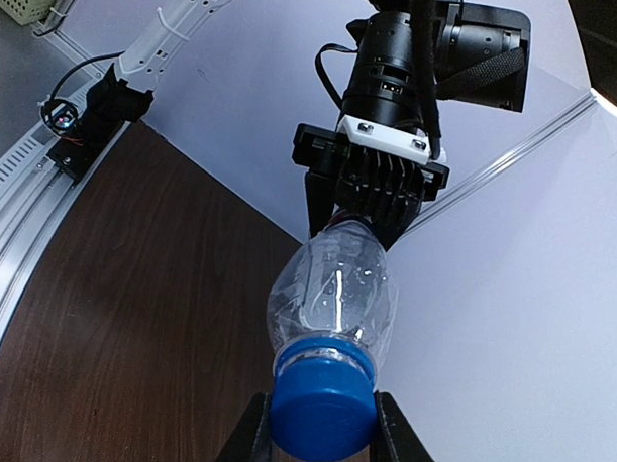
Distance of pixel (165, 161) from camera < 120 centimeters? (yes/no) yes
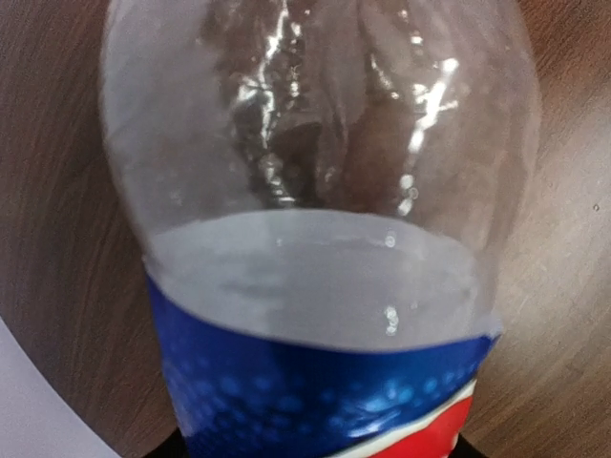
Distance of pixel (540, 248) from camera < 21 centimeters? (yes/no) yes
